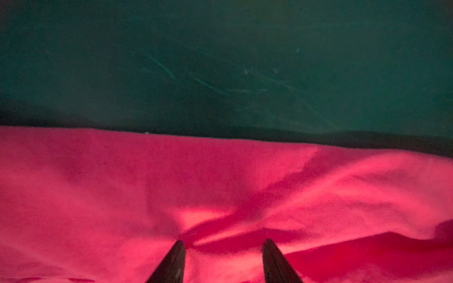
1. Before grasping the pink-red fabric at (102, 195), does the gripper need to go left? True or false?
true
2. How much higher or lower than the tool line is the pink-red fabric, as seen by the wrist camera? No need to be exact.
up: 1 inch
